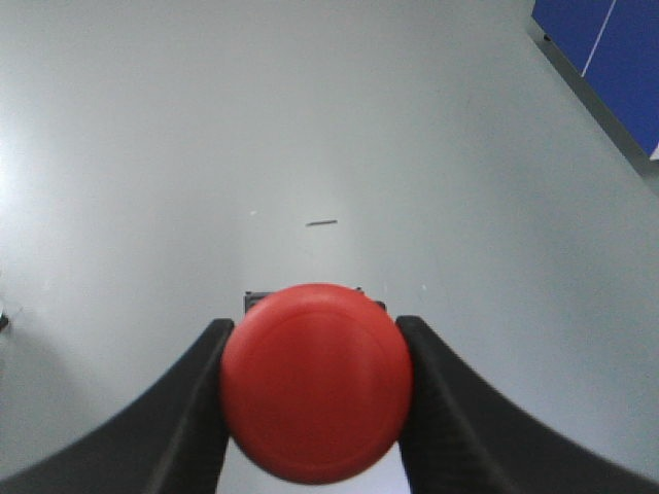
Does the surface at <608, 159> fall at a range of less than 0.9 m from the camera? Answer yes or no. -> No.
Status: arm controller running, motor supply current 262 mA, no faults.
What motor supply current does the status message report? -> The motor supply current is reported as 262 mA.
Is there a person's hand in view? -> No, there isn't.
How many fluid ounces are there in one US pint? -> There are 16 US fluid ounces in one US pint.
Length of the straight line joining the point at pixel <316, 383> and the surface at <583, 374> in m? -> 1.23
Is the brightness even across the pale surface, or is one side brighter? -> The left side is brighter.
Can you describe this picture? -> A smooth, round red object sits between two dark gripper fingers over a pale grey surface, with something blue in the top right corner.
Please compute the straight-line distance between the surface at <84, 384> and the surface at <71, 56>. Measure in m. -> 1.32
